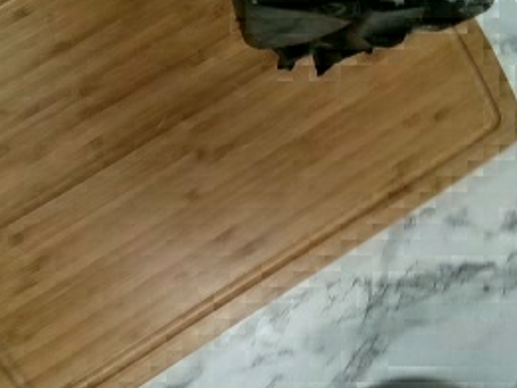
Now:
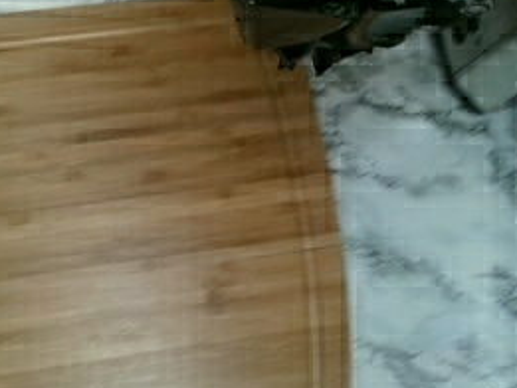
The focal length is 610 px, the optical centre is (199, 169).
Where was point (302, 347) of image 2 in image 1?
[449, 62]
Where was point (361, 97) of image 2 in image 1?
out of view
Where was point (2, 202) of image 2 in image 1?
[177, 54]
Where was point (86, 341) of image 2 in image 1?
[289, 125]
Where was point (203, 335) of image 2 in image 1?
[372, 85]
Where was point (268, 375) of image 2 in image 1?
[434, 92]
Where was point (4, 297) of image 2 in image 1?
[214, 120]
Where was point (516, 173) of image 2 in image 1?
out of view
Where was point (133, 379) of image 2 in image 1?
[337, 137]
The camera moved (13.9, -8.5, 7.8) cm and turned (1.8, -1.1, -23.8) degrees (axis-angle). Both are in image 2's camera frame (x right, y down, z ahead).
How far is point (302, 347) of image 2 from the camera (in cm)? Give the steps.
Match in image 1: (449, 62)
Lens distortion: small
Corrected for the turn = (449, 62) rotated by (-1.8, 1.1, 23.8) degrees = (480, 193)
Disparity in x = 480 - 302 = 178 px
Pixels from centre = 480 - 199 = 281 px
Depth = (focal length * move right - pixels from centre * move ahead) / disparity = (610 * 13.9 - 281 * 7.8) / 178 = (8479 - 2191.8) / 178 = 6287.2 / 178 = 35.3 cm
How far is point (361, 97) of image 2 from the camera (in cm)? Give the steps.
Match in image 1: out of view, so can't triangulate
Estimated depth ≈ 40.1 cm
